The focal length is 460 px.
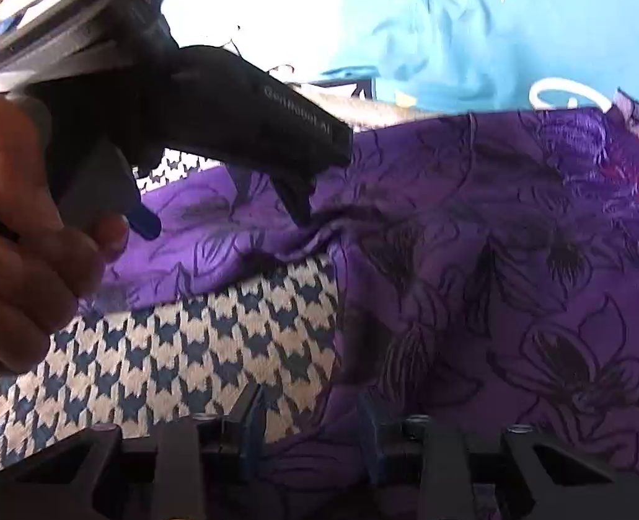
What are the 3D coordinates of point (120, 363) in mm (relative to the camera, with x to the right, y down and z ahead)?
(-102, 52, 217)

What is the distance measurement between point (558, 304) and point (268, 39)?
0.43 metres

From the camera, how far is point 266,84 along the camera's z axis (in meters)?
0.17

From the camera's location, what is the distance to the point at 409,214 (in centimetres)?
26.7

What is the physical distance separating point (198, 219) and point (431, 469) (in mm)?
271

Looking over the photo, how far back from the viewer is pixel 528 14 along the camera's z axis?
1.113ft

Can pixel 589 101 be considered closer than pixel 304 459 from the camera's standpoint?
No

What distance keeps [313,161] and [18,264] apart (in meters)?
0.12

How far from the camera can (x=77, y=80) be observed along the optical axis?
135 millimetres

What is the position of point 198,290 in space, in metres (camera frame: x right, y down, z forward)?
(-0.067, 0.017, 0.250)

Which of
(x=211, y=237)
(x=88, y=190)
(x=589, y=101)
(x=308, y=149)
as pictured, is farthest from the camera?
(x=589, y=101)

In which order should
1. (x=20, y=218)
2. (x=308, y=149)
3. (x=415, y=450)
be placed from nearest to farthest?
(x=415, y=450), (x=20, y=218), (x=308, y=149)

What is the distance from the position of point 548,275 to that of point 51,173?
0.763 ft

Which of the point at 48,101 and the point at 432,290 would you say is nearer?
the point at 48,101

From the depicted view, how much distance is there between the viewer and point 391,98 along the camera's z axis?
41.6cm

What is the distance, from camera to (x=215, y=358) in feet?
0.72

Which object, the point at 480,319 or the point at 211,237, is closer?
the point at 480,319

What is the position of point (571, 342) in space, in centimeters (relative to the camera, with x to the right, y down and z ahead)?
(11.7, 3.6, 18.9)

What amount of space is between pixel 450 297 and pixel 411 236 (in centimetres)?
6.1

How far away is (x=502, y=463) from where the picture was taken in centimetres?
7.9

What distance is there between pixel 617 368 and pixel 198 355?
0.659 ft

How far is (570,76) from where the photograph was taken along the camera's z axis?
13.24 inches

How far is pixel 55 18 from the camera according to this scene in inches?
4.27
